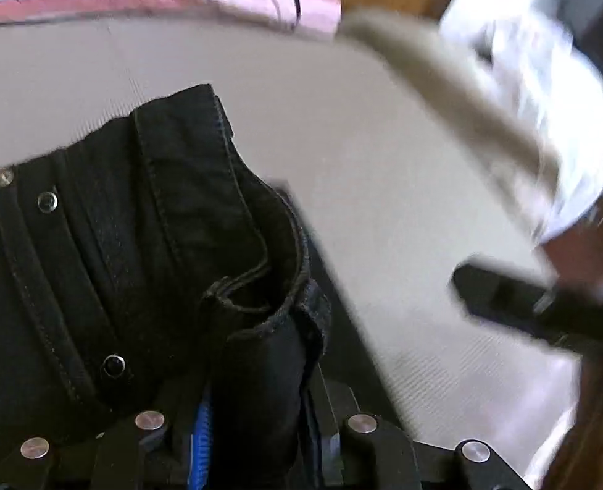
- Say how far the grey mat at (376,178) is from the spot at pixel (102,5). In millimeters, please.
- approximately 349mm
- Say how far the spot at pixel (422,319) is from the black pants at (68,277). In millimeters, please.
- approximately 248mm
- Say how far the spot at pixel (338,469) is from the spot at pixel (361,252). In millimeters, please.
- approximately 232mm
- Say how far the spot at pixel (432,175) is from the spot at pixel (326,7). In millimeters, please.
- approximately 294mm
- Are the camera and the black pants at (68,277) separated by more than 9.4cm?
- yes
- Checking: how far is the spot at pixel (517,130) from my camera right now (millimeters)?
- approximately 657mm
